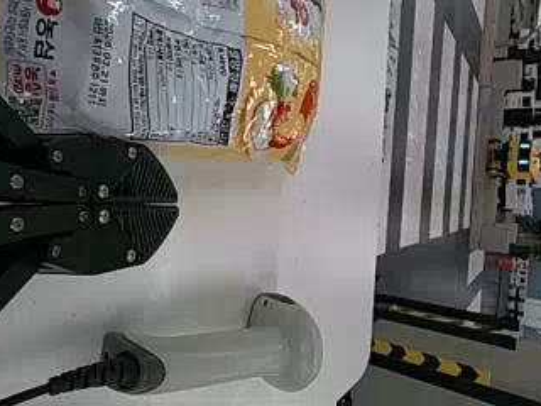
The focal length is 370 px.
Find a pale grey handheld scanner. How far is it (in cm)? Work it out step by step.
Pixel: (271, 351)
Opposite edges: (103, 345), (320, 342)
Size in the image = sqrt((320 - 103)**2 + (345 - 342)**2) = 217 px
Actual size ~ 14.1 cm
Distance from the camera = focal length * actual size / size in the image = 370 * 14.1 / 217 = 24.0 cm
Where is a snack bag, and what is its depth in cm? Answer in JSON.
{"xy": [186, 75], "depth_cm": 18.3}
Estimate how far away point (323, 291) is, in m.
0.436
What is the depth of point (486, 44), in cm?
565.4
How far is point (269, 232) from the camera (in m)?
0.342
